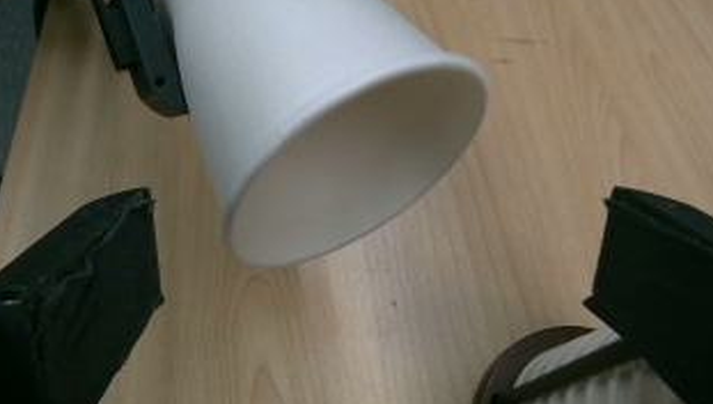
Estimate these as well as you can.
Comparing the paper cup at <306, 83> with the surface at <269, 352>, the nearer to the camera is the paper cup at <306, 83>.
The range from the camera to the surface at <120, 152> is 26.0 cm.
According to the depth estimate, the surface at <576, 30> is 36.4 cm from the camera.
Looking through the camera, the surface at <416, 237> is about 26.3 cm away.
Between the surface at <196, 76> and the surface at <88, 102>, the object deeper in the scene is the surface at <88, 102>.
